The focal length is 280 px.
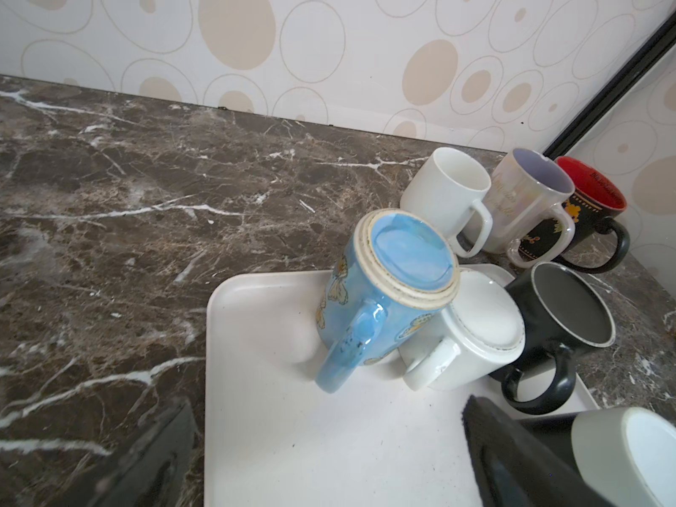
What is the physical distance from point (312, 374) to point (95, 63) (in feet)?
1.605

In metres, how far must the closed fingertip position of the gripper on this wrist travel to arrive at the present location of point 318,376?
0.110

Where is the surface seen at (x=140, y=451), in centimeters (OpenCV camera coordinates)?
(-5.0, 4.7, 7.0)

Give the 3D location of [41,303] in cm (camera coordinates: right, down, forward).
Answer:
(-23.4, 3.7, 21.6)

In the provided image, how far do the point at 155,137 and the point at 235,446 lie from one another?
351 millimetres

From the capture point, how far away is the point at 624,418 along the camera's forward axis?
0.625ft

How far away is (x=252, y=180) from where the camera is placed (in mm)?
366

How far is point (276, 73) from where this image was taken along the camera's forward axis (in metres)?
0.458

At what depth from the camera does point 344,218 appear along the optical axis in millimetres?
376

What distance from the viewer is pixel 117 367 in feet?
0.683

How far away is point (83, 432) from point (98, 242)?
15.3cm

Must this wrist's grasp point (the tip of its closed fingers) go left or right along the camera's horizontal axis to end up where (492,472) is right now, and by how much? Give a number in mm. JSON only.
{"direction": "right", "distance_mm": 48}

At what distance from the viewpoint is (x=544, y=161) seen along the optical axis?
38.8cm

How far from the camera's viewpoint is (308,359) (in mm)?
252

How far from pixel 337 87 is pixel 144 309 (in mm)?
443

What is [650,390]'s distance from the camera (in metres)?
0.362

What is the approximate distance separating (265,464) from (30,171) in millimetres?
349

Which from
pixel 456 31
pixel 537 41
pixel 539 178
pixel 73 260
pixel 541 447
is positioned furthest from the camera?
pixel 537 41

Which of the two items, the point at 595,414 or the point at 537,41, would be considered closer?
the point at 595,414

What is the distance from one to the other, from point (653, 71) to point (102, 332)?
0.980m

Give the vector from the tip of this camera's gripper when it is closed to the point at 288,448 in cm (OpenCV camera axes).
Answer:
(-3.3, 8.5, 11.6)

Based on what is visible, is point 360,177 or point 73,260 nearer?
point 73,260

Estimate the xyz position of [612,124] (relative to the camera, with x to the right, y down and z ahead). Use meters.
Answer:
(0.607, -0.268, 0.645)

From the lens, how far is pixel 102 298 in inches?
9.11

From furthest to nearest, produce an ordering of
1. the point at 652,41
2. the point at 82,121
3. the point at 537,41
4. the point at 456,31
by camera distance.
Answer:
the point at 652,41 > the point at 537,41 > the point at 456,31 > the point at 82,121

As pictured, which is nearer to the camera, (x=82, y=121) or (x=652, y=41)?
(x=82, y=121)

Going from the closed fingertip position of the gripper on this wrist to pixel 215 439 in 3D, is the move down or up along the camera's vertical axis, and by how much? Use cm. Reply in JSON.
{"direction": "down", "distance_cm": 7.2}
